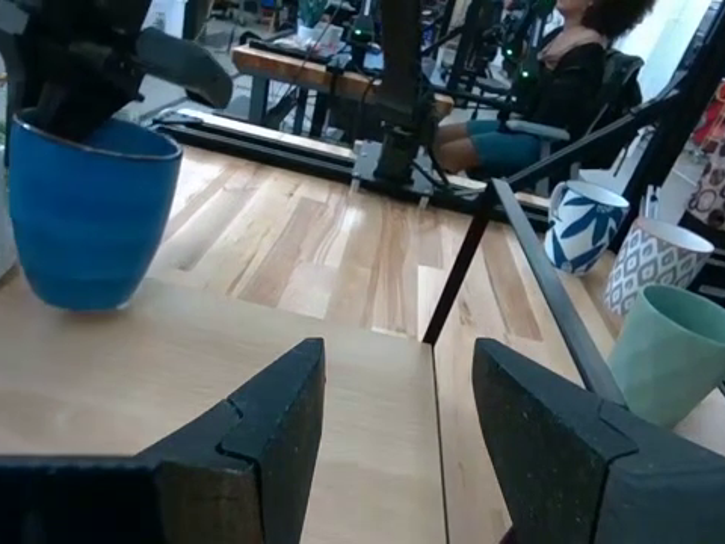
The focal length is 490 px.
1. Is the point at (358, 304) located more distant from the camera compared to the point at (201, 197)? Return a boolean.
False
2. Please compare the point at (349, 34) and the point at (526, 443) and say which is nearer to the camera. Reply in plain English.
The point at (526, 443).
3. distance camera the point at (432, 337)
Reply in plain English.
14.7 inches, roughly.
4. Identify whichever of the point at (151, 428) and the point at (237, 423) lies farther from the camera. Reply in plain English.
I'd go with the point at (151, 428).
